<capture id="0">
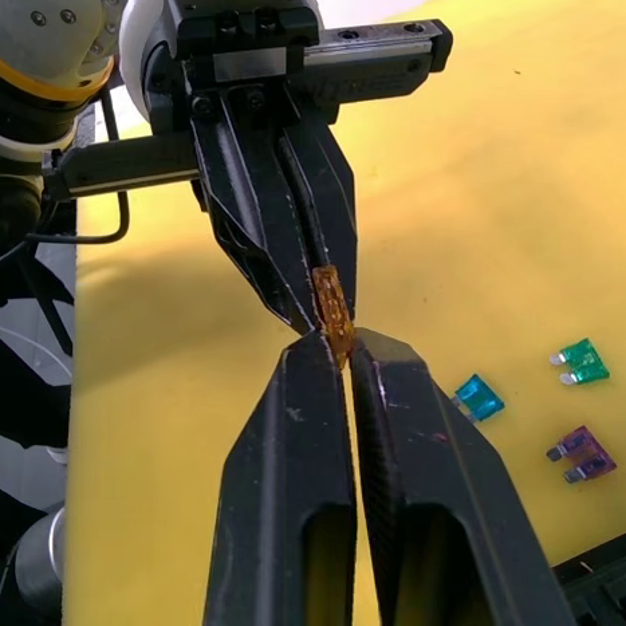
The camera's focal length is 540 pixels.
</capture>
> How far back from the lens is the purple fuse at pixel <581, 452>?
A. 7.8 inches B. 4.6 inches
A
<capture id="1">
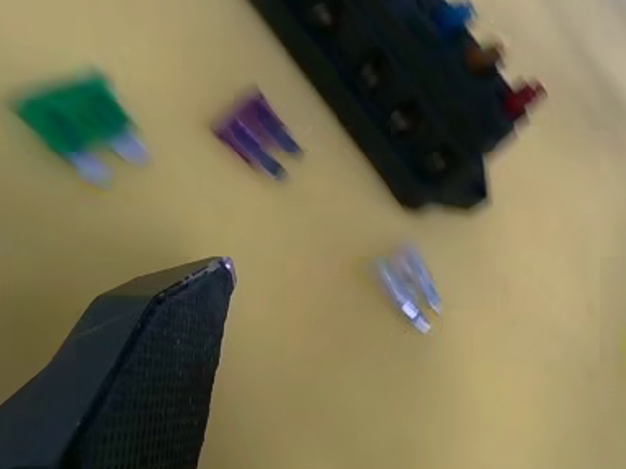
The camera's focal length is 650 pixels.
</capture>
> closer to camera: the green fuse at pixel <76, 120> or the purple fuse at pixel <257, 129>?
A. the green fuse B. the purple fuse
A
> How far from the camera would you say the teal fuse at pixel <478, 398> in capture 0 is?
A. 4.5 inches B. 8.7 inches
B
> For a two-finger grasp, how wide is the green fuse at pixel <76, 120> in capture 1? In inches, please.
0.6 inches.
